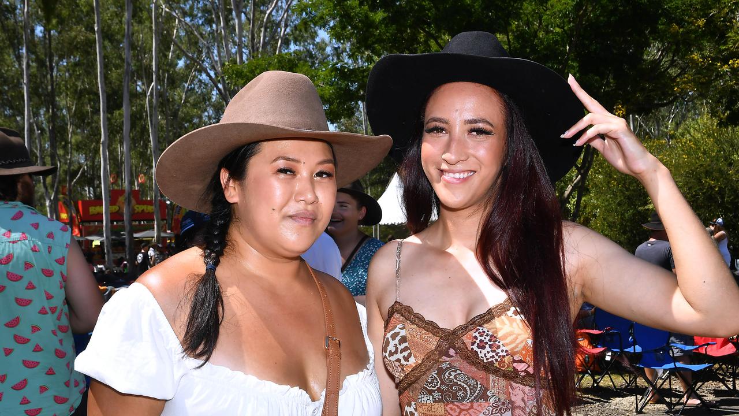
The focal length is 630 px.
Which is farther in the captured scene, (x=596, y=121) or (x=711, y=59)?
(x=711, y=59)

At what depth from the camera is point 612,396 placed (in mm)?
7676

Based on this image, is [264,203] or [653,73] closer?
[264,203]

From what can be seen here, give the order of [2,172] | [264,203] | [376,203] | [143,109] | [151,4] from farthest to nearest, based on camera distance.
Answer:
[143,109] → [151,4] → [376,203] → [2,172] → [264,203]

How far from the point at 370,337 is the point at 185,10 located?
29.7 metres

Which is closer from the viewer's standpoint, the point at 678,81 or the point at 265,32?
the point at 678,81

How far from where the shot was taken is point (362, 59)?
45.1 ft

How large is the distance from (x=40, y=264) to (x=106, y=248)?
2136cm

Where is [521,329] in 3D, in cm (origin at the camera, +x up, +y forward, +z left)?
(-42, 217, -52)

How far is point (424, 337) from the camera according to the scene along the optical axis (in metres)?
2.25

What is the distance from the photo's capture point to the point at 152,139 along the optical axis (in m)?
27.7

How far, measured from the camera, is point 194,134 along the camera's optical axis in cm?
197

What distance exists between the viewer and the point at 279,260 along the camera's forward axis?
2.10m

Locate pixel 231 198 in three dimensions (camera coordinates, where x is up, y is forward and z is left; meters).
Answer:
(0.03, 2.05, 0.45)

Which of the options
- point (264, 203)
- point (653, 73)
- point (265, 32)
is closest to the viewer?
point (264, 203)

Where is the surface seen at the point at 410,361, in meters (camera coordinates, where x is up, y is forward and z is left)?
(-0.55, 2.24, -0.15)

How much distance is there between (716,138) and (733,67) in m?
8.06

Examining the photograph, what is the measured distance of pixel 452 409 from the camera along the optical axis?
7.11ft

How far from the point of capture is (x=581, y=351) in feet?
7.56

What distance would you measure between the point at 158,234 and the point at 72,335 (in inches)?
1048

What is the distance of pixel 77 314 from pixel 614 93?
37.3 ft

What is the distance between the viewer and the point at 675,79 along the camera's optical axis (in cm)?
1269

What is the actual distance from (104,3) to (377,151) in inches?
1295
